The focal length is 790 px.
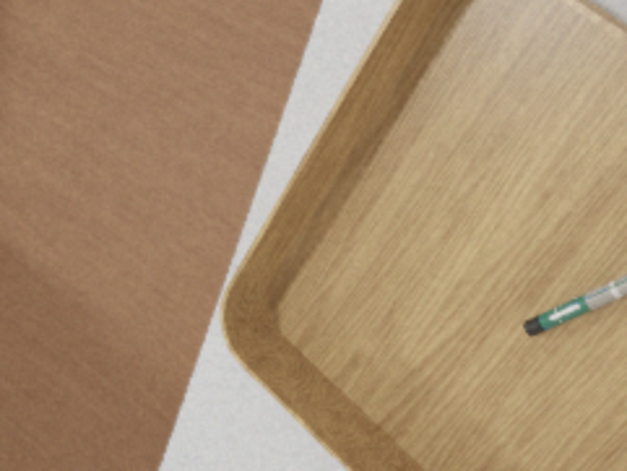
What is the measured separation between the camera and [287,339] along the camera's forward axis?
50.0 cm

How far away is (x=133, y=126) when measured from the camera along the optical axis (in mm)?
1341

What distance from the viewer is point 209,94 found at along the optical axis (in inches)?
49.18

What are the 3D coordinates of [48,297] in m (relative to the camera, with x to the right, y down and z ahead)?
(-0.526, 0.124, 1.535)

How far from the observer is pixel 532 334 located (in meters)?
0.410

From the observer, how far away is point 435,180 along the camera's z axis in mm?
431

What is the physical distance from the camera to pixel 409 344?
1.498ft

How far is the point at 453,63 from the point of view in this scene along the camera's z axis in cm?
41.5

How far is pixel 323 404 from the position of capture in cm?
46.6

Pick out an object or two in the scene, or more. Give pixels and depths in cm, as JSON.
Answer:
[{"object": "pen", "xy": [607, 292], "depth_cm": 38.7}, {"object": "bin", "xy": [529, 214], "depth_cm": 40.8}]
